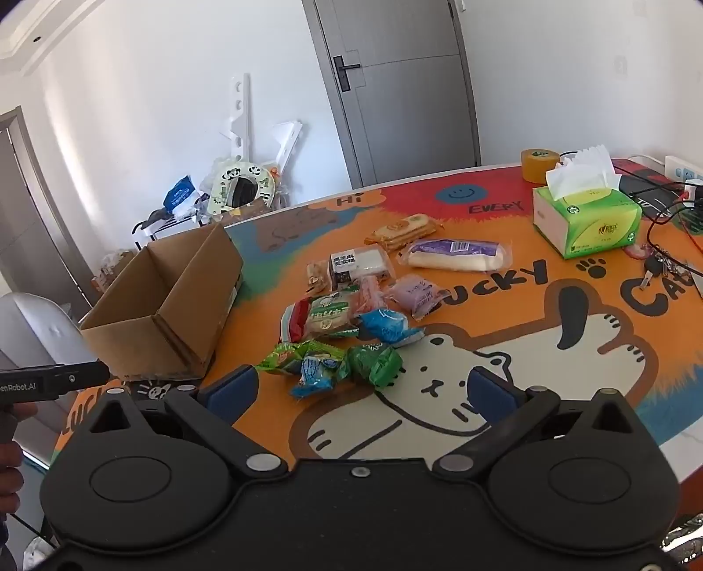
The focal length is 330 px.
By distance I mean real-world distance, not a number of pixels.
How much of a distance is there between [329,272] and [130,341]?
9.93 inches

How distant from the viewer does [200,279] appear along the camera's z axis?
0.347 metres

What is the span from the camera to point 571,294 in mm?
301

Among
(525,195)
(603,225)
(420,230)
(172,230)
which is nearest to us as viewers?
(603,225)

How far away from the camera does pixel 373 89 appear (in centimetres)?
168.6

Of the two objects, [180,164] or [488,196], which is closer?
[488,196]

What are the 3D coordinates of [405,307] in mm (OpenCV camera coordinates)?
(45, 17, 330)

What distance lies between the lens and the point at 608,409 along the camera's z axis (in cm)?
6.7

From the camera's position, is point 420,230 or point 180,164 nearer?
point 420,230

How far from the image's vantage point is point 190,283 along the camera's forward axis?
1.076 feet

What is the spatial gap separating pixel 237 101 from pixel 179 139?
1.616 feet

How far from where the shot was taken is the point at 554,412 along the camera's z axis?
0.234 ft

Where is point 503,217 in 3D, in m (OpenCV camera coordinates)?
(0.215, -0.110, 0.456)

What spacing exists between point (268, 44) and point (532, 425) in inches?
83.47

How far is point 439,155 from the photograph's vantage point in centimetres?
194.0

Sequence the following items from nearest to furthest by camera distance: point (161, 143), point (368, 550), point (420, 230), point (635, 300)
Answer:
point (368, 550)
point (635, 300)
point (420, 230)
point (161, 143)

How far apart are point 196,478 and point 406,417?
221 mm

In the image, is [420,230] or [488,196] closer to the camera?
[420,230]

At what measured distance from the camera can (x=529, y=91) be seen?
1032 mm

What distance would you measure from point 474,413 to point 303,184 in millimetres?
2004

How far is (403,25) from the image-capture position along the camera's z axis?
1.436m

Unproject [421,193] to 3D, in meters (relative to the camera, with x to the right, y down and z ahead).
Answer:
(0.113, -0.182, 0.588)
